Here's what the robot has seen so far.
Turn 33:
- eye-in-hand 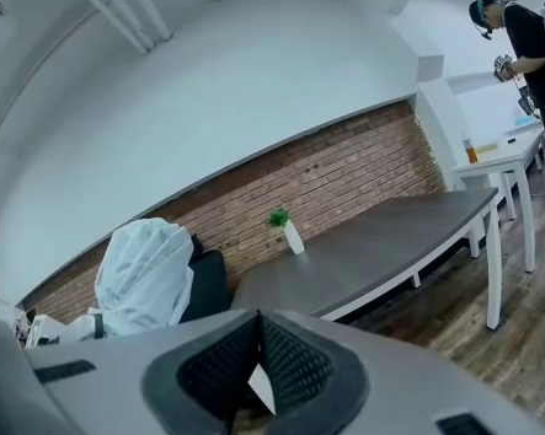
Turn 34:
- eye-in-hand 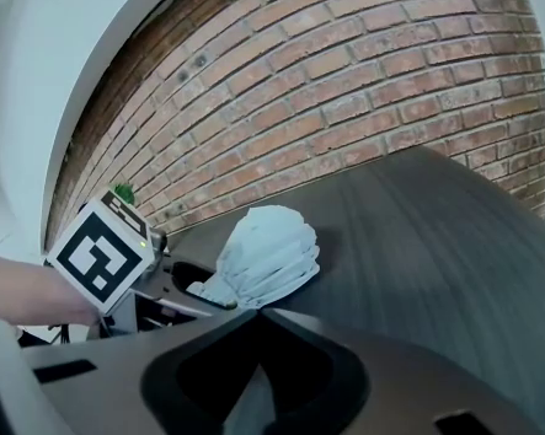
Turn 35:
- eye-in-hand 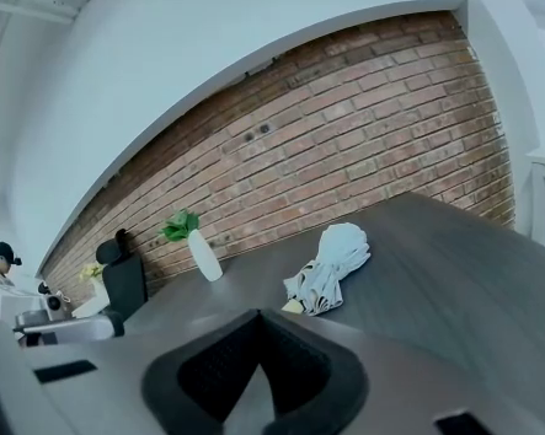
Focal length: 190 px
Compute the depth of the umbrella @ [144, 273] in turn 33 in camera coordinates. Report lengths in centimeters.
14.8 cm.
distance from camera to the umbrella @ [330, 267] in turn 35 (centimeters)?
35.4 cm.
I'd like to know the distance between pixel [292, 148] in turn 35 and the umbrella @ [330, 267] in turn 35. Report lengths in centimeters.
51.1 cm.
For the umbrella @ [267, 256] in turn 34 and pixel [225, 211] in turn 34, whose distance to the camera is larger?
Pixel [225, 211] in turn 34.
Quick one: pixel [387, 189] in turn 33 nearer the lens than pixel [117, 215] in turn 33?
No.
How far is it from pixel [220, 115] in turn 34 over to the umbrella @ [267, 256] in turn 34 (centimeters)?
45.8 cm.
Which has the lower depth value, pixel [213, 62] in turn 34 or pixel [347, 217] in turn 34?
Pixel [347, 217] in turn 34.
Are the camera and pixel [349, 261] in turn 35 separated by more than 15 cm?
Yes.
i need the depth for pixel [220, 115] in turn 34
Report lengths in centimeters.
47.9 cm.
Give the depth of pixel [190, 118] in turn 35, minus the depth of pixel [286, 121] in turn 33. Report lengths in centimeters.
-40.6 cm.
